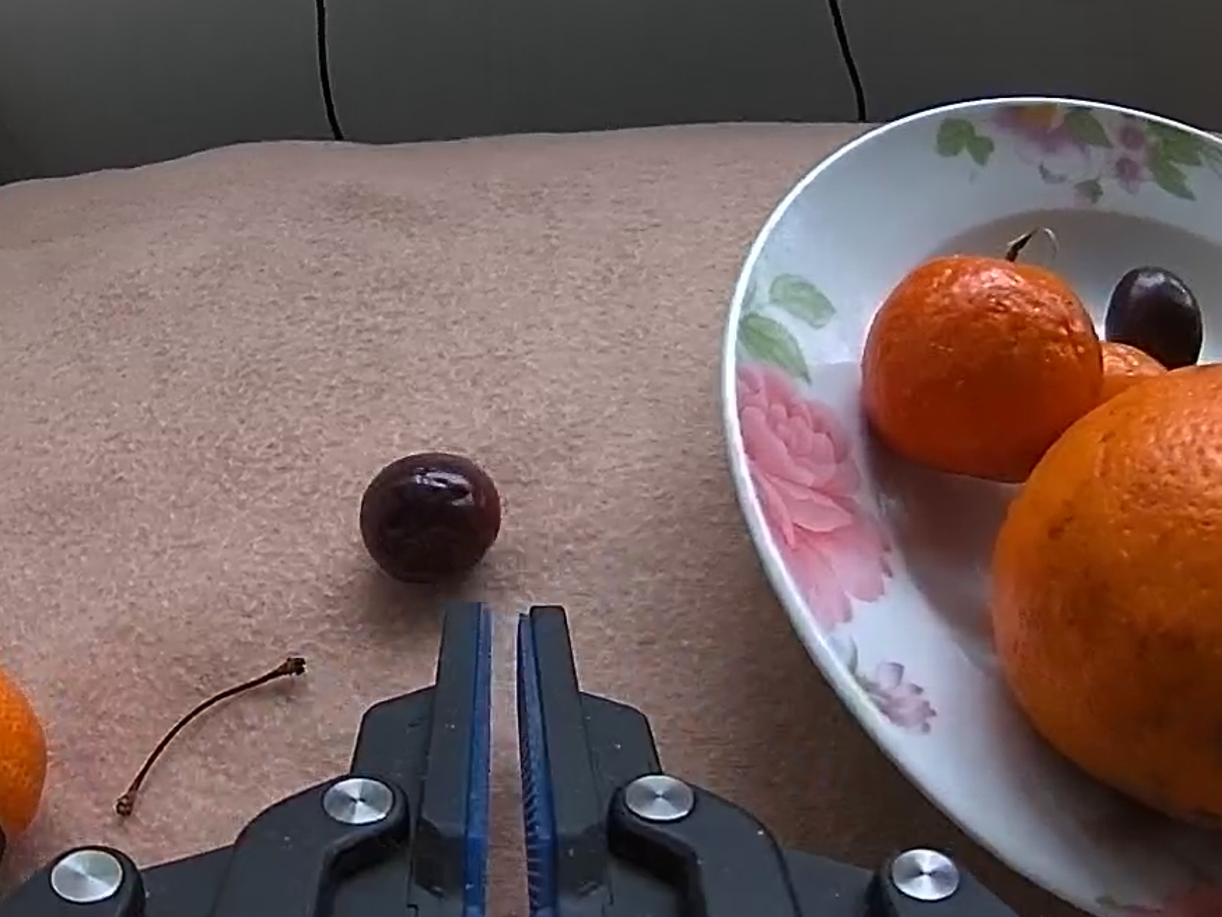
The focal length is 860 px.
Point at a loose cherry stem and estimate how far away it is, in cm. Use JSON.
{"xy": [192, 716], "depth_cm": 14.1}
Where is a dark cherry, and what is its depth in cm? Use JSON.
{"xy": [429, 515], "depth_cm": 14.1}
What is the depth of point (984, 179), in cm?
16.2
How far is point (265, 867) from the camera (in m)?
0.069
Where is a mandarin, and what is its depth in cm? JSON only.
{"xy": [981, 364], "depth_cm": 11.2}
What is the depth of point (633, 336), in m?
0.183
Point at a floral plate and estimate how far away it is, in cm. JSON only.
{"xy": [806, 438], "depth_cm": 12.9}
